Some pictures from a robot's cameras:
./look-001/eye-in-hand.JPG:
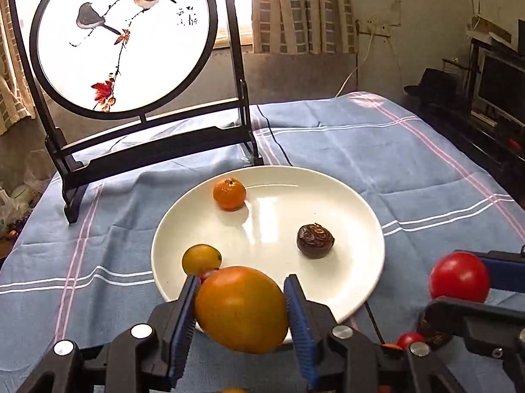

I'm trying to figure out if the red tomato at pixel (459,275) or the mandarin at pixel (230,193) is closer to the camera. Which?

Should be the red tomato.

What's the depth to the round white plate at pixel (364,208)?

Roughly 0.292 m from the viewpoint.

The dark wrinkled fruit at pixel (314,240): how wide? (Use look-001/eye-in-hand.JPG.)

About 0.041 m across.

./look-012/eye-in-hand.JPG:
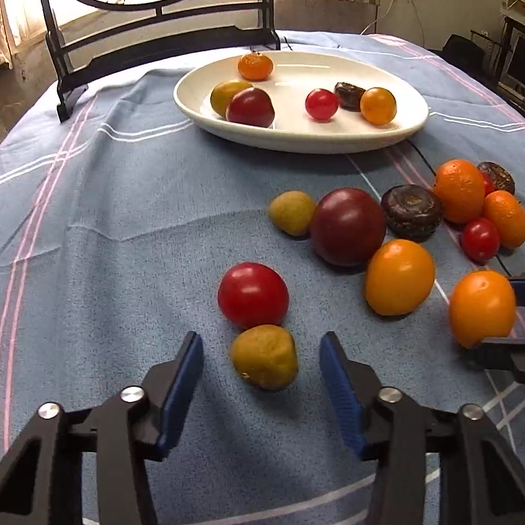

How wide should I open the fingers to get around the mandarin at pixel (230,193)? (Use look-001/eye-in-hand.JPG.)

It's about 0.044 m across.

